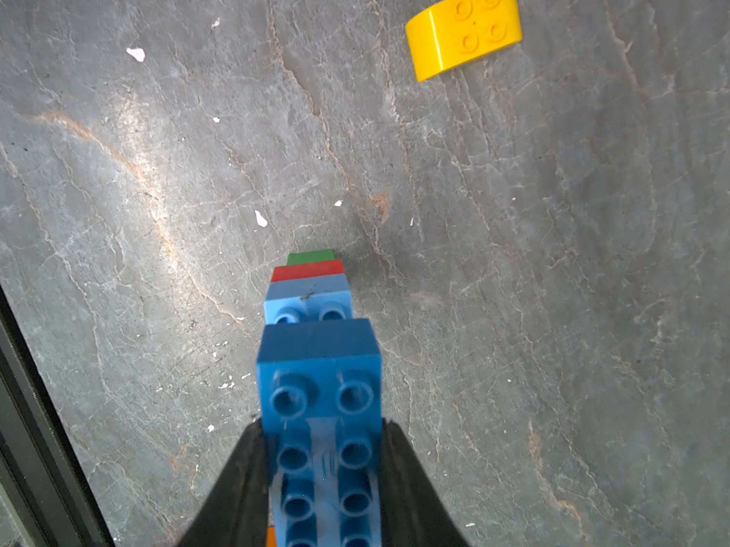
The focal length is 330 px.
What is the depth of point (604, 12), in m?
0.200
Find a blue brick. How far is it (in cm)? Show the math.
Location: (307, 298)
Opposite edges: (265, 302), (350, 295)
Size in pixels = √((350 − 265)² + (302 − 295)²) = 85 px
True size ≈ 3.1 cm
Distance from the camera = focal length × true size / size in pixels = 330 × 3.1 / 85 = 12.0 cm
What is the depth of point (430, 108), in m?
0.210
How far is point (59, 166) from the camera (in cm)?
21.0
